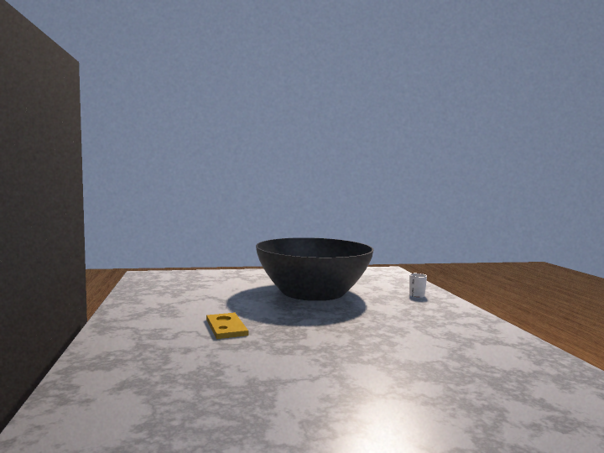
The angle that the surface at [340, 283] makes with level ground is 56 deg.
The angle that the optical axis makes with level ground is 7 deg.
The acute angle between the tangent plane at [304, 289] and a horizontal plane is 52 deg.
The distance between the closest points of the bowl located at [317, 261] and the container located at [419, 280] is 92mm.
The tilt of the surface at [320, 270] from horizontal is 68 deg.
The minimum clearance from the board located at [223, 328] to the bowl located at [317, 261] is 126mm.
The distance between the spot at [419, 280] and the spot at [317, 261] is 247mm.
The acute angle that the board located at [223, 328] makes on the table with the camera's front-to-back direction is 22 deg.
